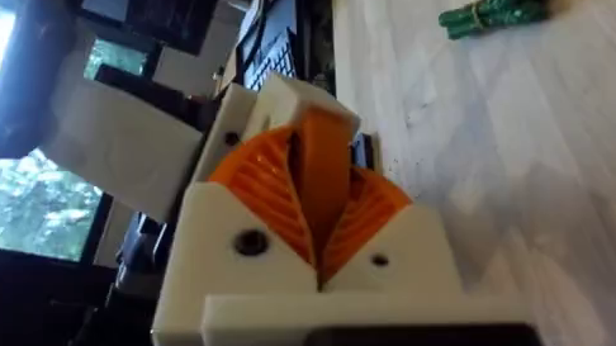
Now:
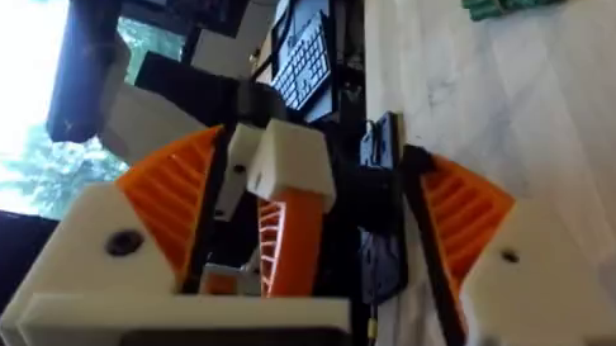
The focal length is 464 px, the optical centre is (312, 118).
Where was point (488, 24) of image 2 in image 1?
[467, 43]
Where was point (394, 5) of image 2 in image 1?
[365, 23]
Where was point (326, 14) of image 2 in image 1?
[293, 32]
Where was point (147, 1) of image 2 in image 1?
[106, 18]
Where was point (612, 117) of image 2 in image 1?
[611, 142]
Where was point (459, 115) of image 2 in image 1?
[439, 138]
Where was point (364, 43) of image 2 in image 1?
[333, 63]
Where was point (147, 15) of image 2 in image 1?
[105, 32]
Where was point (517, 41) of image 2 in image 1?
[500, 60]
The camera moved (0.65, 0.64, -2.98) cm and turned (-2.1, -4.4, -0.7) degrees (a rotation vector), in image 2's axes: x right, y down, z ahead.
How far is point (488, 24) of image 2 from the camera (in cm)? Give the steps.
Match in image 1: (467, 43)
Lens distortion: small
Without the rotation = (467, 43) rotated by (2.1, 4.4, 0.7) degrees = (510, 25)
Shift in x = 510 − 488 = 22 px
Pixels from centre = 510 − 312 = 198 px
Depth = (focal length × move right − pixels from centre × move ahead) / shift = (464 × 0.65 − 198 × (-2.98)) / 22 = (301.6 − (-590.04)) / 22 = 891.64 / 22 = 40.5 cm
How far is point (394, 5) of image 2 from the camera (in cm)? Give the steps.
Match in image 1: (365, 23)
Lens distortion: small
Without the rotation = (365, 23) rotated by (2.1, 4.4, 0.7) degrees = (403, 5)
Shift in x = 403 − 394 = 9 px, too small to triangulate
Estimated depth ≈ 62.8 cm
